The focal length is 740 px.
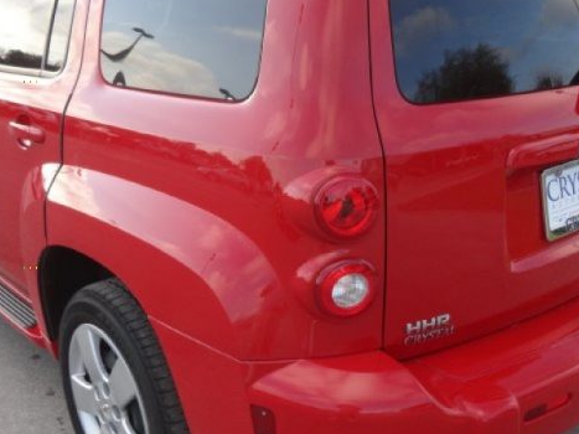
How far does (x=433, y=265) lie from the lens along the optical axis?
6.18 ft

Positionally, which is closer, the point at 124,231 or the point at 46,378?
the point at 124,231

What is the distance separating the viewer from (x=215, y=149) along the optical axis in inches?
73.4

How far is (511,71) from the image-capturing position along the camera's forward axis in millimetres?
2015

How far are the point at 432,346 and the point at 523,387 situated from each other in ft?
0.80

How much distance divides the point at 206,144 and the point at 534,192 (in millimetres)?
914

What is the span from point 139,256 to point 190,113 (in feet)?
1.35

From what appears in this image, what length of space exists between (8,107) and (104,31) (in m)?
0.61

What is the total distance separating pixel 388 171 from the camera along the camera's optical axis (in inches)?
69.5

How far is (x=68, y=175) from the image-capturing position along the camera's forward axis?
2322mm

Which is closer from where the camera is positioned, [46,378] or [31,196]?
[31,196]

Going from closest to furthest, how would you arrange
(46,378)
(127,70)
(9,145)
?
(127,70) → (9,145) → (46,378)

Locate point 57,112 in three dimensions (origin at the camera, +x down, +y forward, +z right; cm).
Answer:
(-34, 239, -75)

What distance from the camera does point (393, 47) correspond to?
1.81 meters

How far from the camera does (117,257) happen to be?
82.5 inches

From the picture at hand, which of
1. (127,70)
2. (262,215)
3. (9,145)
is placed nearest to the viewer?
(262,215)

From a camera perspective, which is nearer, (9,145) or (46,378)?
(9,145)

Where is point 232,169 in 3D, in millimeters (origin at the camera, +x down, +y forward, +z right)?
(-118, 1825, -141)

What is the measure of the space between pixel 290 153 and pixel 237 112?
0.21 metres

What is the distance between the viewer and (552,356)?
2.00 meters

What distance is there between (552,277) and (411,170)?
25.7 inches

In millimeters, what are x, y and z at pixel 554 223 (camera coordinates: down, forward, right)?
(19, 2129, 754)

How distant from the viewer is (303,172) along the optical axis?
1.72 metres
